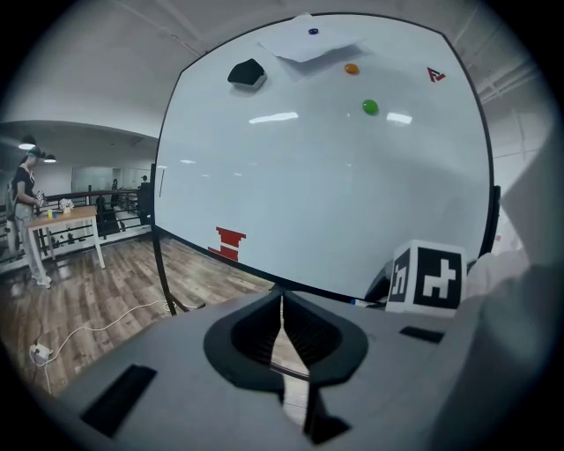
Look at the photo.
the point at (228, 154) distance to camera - 12.3 in
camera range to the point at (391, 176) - 7.7 in
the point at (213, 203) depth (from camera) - 13.9 in
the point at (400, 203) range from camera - 7.8 in
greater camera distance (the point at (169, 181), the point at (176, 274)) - the point at (176, 274)
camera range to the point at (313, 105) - 8.7 in
